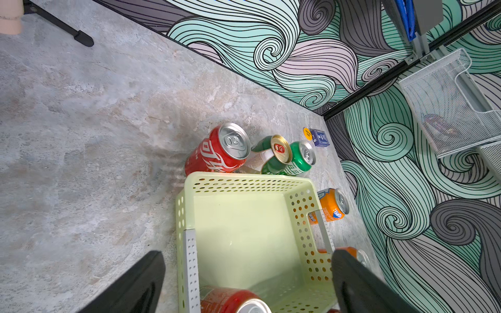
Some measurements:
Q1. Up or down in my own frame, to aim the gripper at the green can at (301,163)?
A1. down

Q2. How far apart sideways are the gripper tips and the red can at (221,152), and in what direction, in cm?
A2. 3.4 centimeters left

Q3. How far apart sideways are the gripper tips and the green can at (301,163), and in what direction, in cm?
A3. 11.0 centimeters right

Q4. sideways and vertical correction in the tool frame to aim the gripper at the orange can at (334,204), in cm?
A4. 18.2 centimeters right / 15.5 centimeters down

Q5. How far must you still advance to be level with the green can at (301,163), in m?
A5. 0.249 meters

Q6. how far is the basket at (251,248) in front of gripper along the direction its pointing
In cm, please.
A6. 16.0 centimeters

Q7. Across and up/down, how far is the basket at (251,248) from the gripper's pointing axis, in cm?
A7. 0.8 centimeters right / 19.8 centimeters down

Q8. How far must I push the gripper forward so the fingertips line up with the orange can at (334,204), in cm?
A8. 22.3 centimeters

